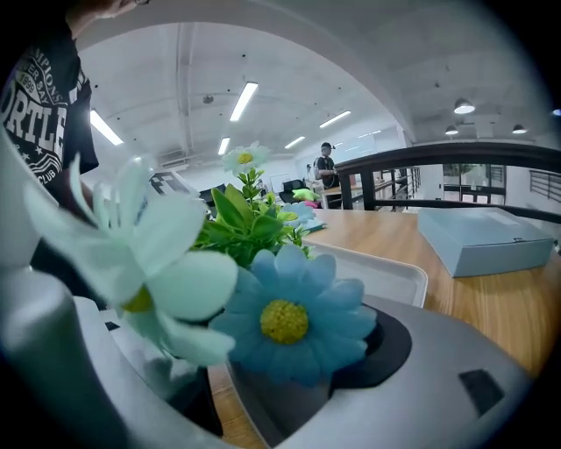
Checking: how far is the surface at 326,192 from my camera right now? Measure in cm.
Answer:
Depth: 210 cm.
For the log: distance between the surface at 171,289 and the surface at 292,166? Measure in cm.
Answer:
Estimated: 727 cm.
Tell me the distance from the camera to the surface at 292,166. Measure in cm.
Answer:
Estimated at 656 cm.
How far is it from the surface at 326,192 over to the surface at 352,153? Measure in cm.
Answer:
About 377 cm, straight-line.
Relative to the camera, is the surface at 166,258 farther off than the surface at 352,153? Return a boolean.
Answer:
false
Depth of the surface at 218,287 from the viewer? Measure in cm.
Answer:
Estimated at 9 cm.
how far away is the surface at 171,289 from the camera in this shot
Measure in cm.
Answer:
The surface at 171,289 sits about 9 cm away.
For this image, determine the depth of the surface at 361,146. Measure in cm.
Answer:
Roughly 399 cm.
